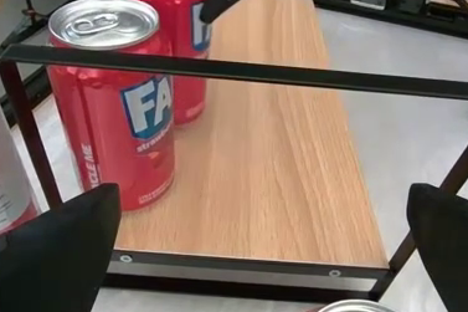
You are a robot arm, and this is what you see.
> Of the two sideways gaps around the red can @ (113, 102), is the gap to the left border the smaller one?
Yes.
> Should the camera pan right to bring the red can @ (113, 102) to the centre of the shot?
No.
